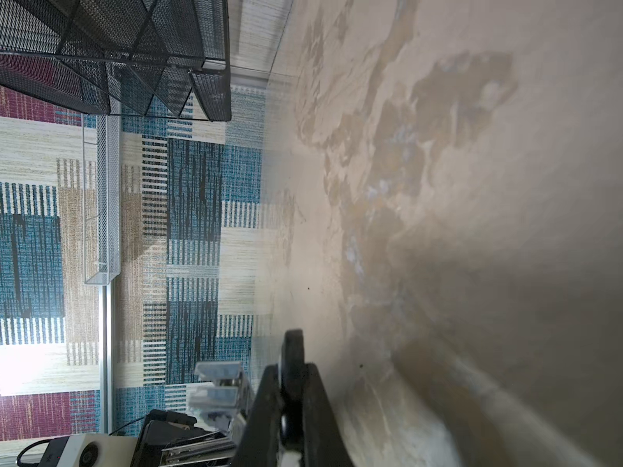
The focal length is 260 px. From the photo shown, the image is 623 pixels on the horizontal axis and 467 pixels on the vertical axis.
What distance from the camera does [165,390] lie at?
2.525 feet

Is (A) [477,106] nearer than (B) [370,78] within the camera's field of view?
Yes

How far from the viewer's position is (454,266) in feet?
0.250

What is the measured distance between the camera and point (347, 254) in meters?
0.144

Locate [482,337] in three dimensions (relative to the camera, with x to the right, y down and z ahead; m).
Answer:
(0.041, 0.024, 0.068)

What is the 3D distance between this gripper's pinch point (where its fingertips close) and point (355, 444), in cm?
6.2

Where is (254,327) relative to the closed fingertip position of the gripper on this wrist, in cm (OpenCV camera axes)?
(-13.7, 17.2, 56.0)

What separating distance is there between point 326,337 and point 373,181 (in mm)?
99

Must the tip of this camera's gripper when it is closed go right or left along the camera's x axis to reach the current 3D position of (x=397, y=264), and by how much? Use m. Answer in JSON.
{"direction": "right", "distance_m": 0.041}

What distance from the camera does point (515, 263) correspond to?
0.061 m

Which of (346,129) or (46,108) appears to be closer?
(346,129)

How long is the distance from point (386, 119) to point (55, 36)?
22.08 inches

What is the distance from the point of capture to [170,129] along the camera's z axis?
2.126ft

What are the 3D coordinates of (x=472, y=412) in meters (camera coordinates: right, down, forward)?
(0.040, 0.042, 0.070)

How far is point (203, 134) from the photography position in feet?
2.202

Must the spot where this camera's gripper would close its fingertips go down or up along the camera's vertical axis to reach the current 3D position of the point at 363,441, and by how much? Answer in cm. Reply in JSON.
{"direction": "down", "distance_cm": 3.7}

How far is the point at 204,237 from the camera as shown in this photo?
2.363ft

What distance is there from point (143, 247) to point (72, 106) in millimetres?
345

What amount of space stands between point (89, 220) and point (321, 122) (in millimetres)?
728

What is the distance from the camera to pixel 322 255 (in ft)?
0.599

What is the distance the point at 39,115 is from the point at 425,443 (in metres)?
0.889

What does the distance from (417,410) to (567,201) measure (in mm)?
70

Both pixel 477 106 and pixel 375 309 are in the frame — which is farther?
pixel 375 309

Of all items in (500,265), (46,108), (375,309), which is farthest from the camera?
(46,108)

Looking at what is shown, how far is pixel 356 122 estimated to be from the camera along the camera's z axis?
0.140 meters

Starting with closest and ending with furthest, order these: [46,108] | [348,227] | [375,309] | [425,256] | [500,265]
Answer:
[500,265] → [425,256] → [375,309] → [348,227] → [46,108]

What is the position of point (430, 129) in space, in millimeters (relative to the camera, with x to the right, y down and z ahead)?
(37, -31, 87)
